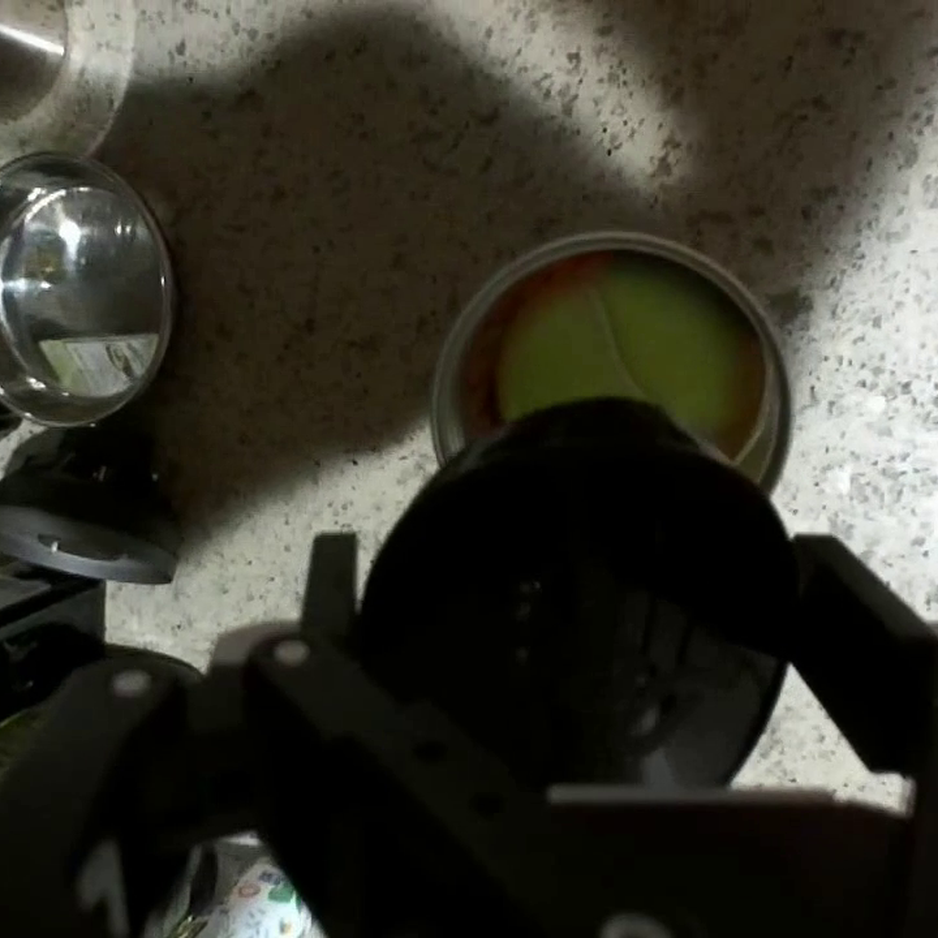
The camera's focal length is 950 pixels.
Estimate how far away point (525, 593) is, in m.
0.154
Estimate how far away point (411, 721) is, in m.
0.098
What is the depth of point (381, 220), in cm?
43.6
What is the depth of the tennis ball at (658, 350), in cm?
21.3
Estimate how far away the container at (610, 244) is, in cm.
20.2
